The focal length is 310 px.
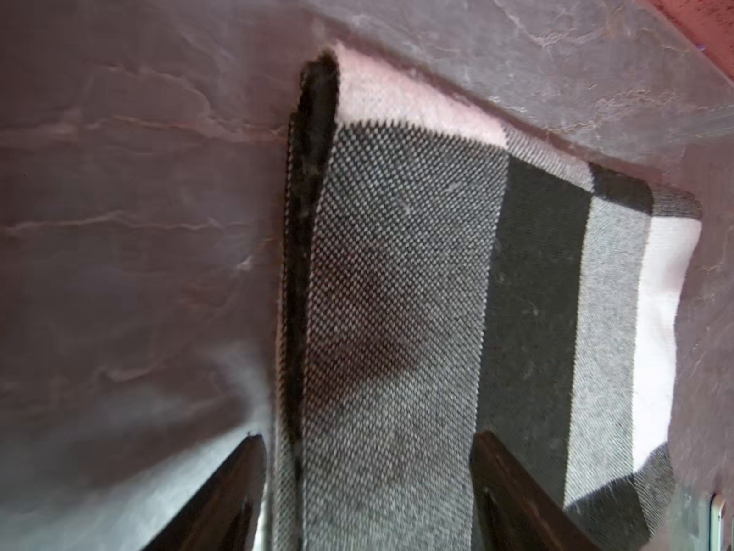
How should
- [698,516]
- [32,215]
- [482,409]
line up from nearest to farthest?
[32,215], [482,409], [698,516]

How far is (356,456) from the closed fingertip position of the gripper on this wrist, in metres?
0.010

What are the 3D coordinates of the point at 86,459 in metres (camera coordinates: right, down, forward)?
(-0.077, 0.047, 0.085)

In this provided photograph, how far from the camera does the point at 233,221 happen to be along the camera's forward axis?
98 millimetres

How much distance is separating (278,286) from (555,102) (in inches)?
7.35

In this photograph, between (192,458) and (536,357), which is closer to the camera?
(192,458)

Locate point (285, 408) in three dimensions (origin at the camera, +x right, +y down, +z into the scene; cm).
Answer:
(-2.6, 4.0, 9.9)

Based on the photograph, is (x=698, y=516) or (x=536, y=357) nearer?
(x=536, y=357)

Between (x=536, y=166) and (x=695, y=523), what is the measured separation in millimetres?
501

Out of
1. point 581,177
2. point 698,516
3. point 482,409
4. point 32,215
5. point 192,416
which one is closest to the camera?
point 32,215

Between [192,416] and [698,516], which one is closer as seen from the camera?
[192,416]

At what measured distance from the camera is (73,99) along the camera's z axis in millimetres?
78

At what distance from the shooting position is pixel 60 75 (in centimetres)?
7.6

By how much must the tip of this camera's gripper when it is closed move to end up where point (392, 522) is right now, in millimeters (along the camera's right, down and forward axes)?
(8, 32, 14)

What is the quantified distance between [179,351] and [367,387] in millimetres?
60

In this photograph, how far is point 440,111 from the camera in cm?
10.8

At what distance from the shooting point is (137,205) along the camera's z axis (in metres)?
0.085

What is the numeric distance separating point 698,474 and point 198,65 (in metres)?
0.582

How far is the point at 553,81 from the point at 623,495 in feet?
0.792

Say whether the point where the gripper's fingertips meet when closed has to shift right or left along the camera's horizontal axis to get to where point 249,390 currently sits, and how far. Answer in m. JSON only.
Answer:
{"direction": "left", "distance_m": 0.041}

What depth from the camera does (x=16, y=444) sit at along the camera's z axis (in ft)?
0.253

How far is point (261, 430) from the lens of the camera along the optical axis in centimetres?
10.8

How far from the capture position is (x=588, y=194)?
0.525 feet

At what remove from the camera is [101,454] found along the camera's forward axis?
0.284 feet

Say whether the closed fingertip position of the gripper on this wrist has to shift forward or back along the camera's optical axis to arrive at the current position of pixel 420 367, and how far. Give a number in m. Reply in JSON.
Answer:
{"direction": "forward", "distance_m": 0.019}

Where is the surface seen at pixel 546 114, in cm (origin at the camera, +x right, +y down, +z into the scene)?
(10.3, -8.6, 17.5)

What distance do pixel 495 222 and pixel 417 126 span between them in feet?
0.169
